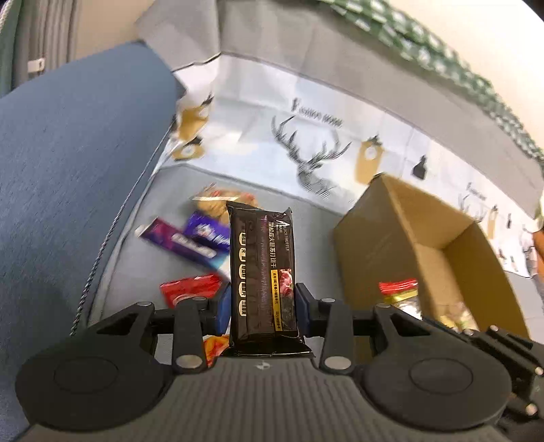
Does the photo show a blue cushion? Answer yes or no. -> yes
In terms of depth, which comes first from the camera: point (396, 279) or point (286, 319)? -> point (286, 319)
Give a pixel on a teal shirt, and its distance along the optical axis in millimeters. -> not in view
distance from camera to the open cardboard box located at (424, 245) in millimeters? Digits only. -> 429
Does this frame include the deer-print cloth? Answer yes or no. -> yes
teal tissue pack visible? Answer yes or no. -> no
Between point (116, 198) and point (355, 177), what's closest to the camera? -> point (116, 198)
